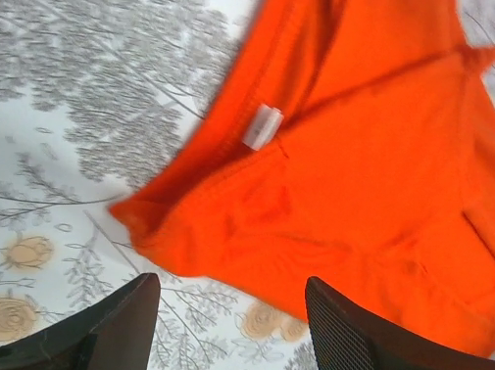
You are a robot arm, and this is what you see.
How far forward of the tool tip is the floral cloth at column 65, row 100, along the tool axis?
Around 76 millimetres to go.
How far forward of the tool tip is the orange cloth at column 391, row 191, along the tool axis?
Around 140 millimetres to go.
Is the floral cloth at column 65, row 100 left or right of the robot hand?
Left, I think.
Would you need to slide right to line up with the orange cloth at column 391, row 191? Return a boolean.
true
